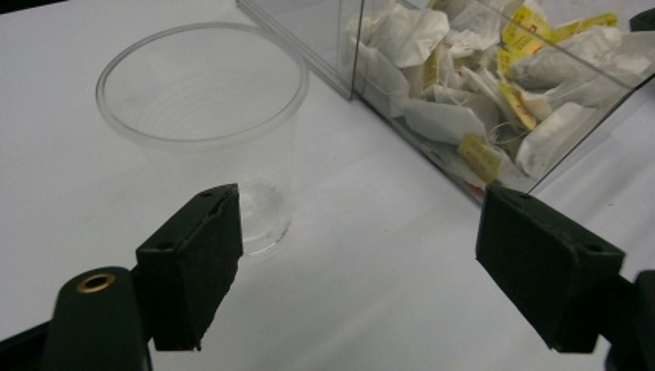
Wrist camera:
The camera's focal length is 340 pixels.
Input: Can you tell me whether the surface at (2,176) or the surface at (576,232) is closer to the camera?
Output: surface at (576,232)
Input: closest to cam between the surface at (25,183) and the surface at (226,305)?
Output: surface at (226,305)
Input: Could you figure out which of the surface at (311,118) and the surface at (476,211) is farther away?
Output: surface at (311,118)
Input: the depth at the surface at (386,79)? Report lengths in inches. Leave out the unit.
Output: 8.6
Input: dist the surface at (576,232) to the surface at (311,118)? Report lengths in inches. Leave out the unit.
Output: 7.7
